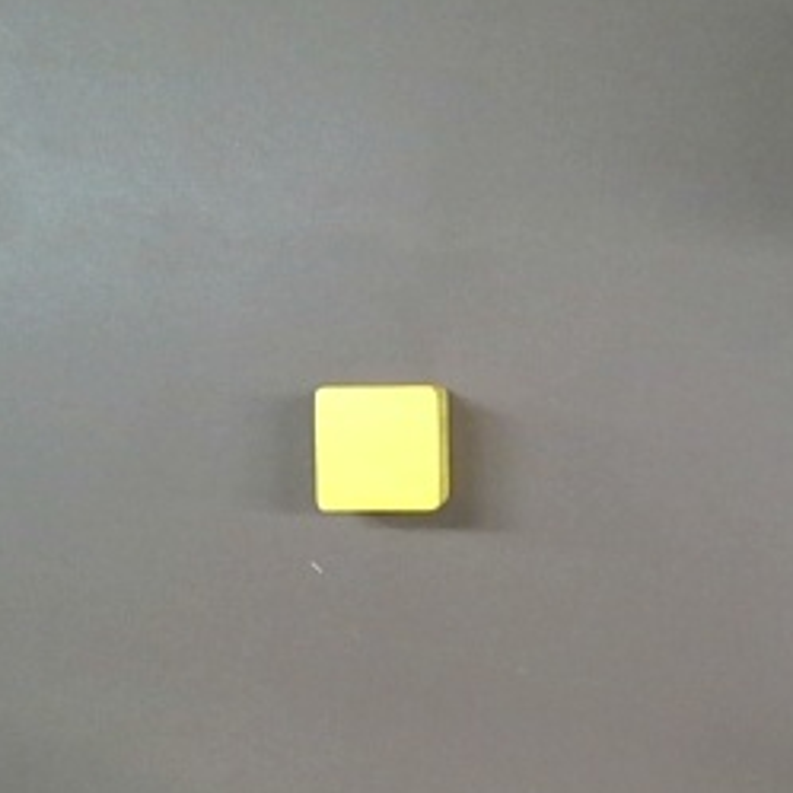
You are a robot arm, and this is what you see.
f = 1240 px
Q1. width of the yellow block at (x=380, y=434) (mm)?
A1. around 52 mm

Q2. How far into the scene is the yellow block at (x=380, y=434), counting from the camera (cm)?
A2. around 48.8 cm

